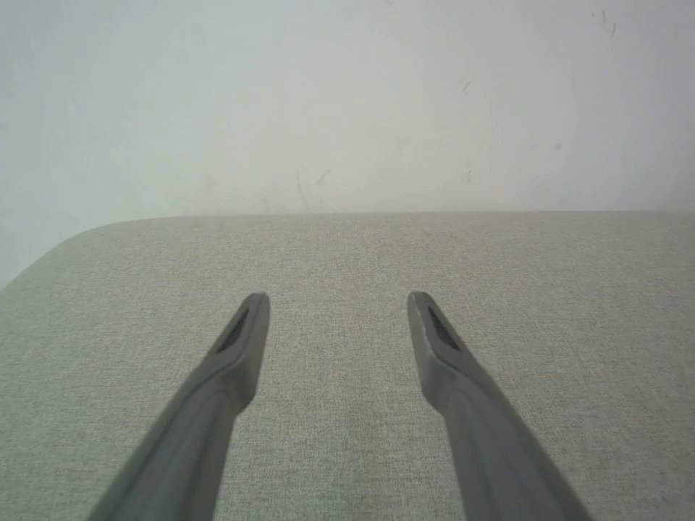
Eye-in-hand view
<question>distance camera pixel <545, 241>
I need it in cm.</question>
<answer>32.6</answer>
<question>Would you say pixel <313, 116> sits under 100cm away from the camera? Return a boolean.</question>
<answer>True</answer>
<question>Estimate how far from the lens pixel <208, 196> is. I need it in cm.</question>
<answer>57.3</answer>
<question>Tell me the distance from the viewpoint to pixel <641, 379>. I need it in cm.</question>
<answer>20.2</answer>
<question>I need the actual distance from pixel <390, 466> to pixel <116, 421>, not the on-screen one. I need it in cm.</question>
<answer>15.6</answer>
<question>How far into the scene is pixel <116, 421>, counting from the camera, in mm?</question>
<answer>203</answer>
